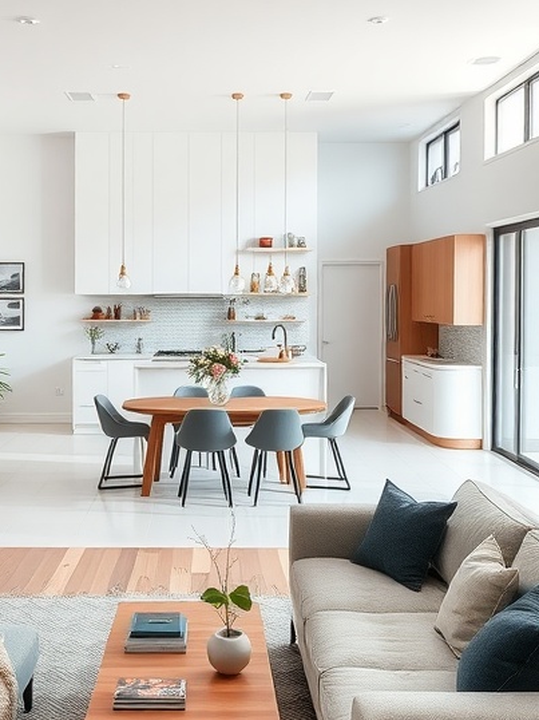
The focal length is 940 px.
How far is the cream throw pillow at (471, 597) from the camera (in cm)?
279.9
